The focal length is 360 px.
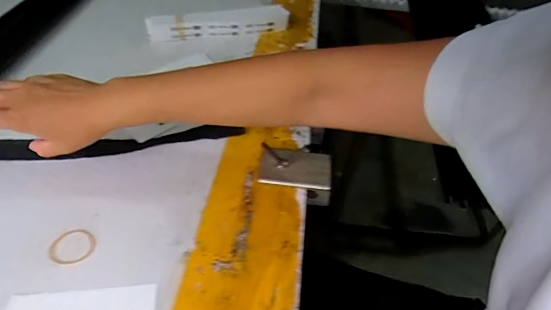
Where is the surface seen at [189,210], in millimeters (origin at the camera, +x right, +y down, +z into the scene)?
(-93, 60, 391)

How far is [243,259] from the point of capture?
1.174 feet

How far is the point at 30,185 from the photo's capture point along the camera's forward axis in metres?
0.397

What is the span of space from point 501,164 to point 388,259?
938 millimetres

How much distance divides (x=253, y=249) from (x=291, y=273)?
0.045 m

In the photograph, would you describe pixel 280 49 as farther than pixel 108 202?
Yes

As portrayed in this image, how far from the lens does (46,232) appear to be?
366 mm

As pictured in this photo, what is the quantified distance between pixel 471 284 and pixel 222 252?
1.004 metres

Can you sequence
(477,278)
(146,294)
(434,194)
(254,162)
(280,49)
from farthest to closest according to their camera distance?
1. (434,194)
2. (477,278)
3. (280,49)
4. (254,162)
5. (146,294)

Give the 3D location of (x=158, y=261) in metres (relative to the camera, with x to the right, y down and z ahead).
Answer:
(-0.113, 0.103, 0.349)

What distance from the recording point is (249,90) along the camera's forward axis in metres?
0.334

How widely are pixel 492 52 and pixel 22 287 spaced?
1.398 ft

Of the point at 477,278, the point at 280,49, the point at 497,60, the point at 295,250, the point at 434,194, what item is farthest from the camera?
the point at 434,194

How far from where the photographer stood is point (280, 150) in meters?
0.453

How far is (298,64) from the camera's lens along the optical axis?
329 millimetres

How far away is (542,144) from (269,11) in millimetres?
508

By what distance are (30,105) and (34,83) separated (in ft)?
0.106

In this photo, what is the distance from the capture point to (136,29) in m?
0.624

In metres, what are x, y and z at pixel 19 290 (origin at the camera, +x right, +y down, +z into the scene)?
(-0.232, 0.123, 0.327)

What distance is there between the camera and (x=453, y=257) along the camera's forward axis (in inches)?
43.89

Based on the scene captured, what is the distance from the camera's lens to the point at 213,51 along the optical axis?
0.630 meters

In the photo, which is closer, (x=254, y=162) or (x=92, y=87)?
(x=92, y=87)

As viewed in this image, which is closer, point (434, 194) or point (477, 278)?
point (477, 278)
